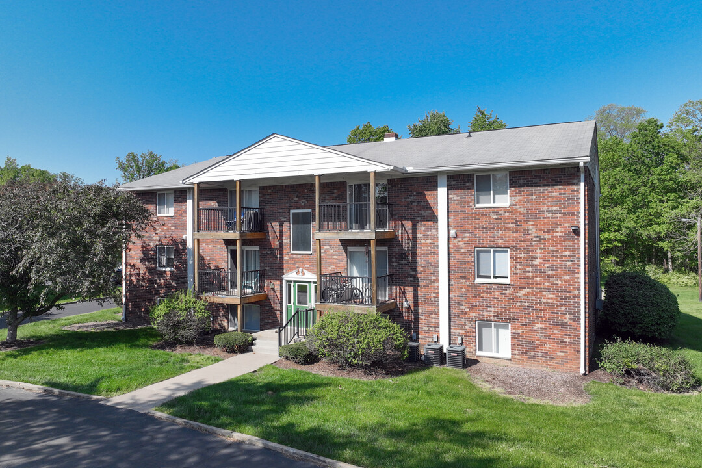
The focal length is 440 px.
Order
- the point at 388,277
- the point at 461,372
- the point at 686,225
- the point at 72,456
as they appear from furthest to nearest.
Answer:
the point at 686,225
the point at 388,277
the point at 461,372
the point at 72,456

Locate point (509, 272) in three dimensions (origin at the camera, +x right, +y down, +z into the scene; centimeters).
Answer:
(480, 115, 1321)

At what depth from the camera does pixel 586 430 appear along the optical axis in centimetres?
835

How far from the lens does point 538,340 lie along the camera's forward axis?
12836 millimetres

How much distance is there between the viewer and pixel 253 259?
1773 cm

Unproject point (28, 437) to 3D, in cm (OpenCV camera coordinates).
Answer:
(-603, 381, 818)

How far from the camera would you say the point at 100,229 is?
1528cm

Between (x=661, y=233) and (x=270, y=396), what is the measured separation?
3607cm

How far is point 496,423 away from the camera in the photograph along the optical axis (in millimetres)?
8531

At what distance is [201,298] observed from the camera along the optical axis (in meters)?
16.6

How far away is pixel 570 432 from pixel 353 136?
41.0 metres

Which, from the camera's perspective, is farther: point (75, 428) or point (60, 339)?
point (60, 339)

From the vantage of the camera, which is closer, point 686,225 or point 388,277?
point 388,277

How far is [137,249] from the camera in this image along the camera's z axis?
1992cm

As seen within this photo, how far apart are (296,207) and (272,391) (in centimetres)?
774

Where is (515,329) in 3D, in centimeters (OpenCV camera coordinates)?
(495, 286, 1314)

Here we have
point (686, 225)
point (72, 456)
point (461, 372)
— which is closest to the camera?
point (72, 456)

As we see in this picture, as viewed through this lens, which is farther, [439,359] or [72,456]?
[439,359]

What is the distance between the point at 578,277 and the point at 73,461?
12.4 meters

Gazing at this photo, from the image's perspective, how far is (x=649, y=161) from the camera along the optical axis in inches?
1442

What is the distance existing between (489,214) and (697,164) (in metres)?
31.7

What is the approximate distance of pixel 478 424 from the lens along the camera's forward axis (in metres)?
8.45

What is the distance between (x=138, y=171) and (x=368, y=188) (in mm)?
47999
